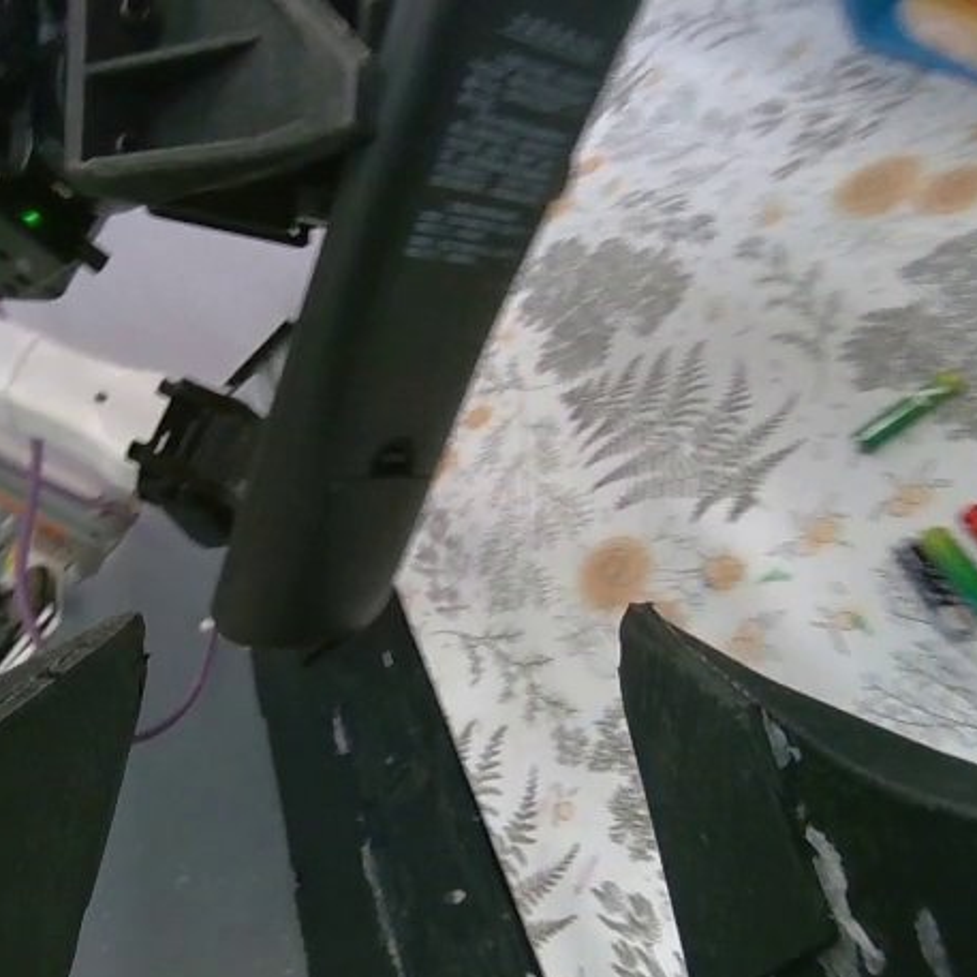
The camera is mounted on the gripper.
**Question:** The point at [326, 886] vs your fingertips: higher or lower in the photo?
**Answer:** lower

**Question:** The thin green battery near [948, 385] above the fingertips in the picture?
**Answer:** yes

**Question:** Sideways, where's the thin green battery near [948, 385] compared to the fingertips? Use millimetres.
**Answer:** right by 226 mm

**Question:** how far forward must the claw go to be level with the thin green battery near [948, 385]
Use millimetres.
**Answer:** 178 mm

